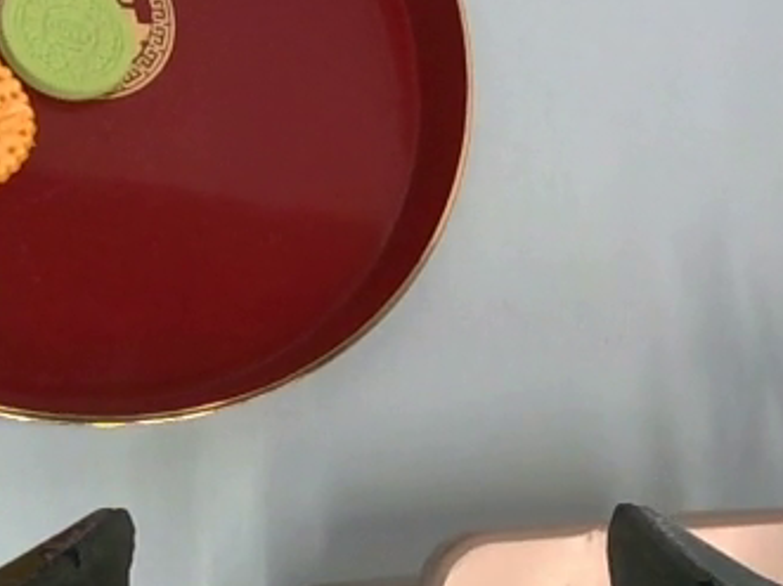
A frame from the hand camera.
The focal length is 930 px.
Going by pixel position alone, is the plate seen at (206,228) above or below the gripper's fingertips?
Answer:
The plate seen at (206,228) appears above the gripper's fingertips in the picture.
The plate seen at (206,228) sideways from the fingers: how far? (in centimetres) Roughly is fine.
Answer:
Approximately 6 centimetres to the left.
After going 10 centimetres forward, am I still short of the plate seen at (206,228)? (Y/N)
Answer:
Y
